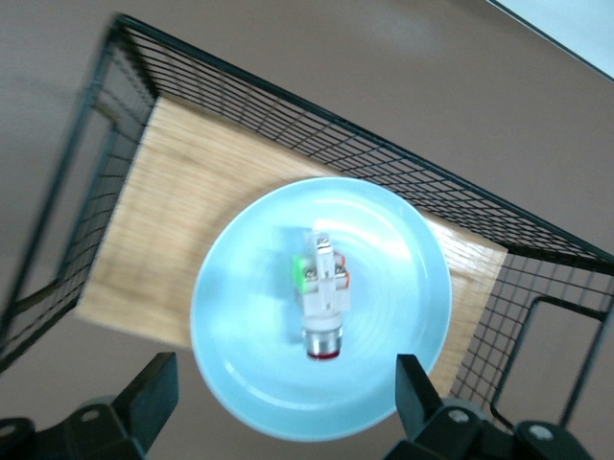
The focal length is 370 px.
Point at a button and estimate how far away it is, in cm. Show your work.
Location: (321, 302)
Opposite edges: (313, 231), (334, 357)
Size in the image = sqrt((334 - 313)**2 + (357 - 231)**2) = 128 px
True size ~ 8.3 cm
Depth = focal length * true size / size in the image = 370 * 8.3 / 128 = 24.0 cm
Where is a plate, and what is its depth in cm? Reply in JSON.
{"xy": [403, 288], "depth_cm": 28.0}
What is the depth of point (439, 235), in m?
0.288
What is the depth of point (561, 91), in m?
0.487
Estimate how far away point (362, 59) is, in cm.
41.6
